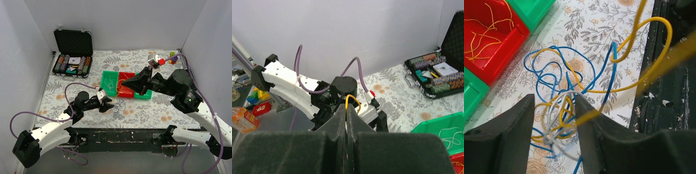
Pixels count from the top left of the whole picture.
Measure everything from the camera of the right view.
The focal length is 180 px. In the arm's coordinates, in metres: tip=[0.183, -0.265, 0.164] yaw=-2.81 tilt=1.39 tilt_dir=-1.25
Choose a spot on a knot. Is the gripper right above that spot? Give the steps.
Knot: pixel (557, 120)
Spot straight below the gripper: (550, 135)
Gap right in the picture: about 0.010 m
Gap up in the picture: about 0.023 m
Picture right, in the arm's axes = (cos(yaw), sin(yaw)) = (cos(-2.81), sin(-2.81)) = (-0.946, -0.326)
Picture up, in the arm's axes = (-sin(yaw), cos(yaw)) = (0.326, -0.946)
Move = gap right * picture right + gap up * picture up = 0.010 * (-0.946, -0.326) + 0.023 * (0.326, -0.946) = (-0.002, -0.025) m
Goal = tip + move = (0.183, -0.265) + (-0.002, -0.025) = (0.181, -0.290) m
Length of the move = sqrt((-0.002)^2 + (-0.025)^2) = 0.025 m
Lined up (within 0.02 m)? 0.025 >= 0.02, so no
